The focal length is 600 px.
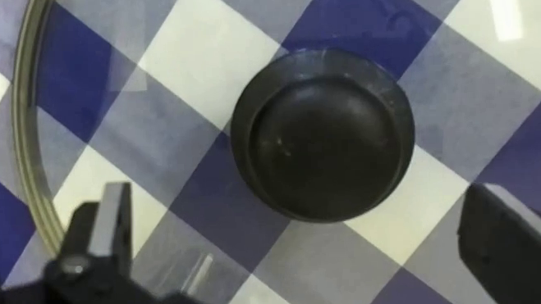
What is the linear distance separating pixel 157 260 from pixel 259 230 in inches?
1.84

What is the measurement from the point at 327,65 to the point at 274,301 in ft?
0.359

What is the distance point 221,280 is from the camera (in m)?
0.257

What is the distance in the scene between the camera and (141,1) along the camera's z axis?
236 millimetres

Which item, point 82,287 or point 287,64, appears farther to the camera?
point 287,64

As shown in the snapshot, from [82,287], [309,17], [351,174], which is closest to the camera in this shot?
[82,287]

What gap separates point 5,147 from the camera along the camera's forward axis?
9.99 inches

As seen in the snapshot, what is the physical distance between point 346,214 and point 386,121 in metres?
0.034

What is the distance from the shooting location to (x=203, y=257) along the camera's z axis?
0.256 metres

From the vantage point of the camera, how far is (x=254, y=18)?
0.235 meters

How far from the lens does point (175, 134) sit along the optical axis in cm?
24.6

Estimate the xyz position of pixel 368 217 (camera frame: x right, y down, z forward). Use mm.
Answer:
(38, 26, 247)

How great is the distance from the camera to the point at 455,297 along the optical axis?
0.251 m

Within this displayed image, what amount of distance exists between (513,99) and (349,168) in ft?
0.261

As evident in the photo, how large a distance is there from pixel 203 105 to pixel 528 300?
140 mm

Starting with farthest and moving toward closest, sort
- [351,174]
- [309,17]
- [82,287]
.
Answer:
1. [309,17]
2. [351,174]
3. [82,287]

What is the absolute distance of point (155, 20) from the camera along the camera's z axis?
0.237 meters

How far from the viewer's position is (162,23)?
238mm

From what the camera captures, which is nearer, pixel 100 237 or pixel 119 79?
pixel 100 237

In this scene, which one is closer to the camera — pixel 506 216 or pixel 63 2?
pixel 506 216

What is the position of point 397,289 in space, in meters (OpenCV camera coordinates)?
(0.050, 0.055, 0.252)

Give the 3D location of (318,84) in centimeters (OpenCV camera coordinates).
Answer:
(1.5, -2.1, 19.1)

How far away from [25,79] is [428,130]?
0.163 m
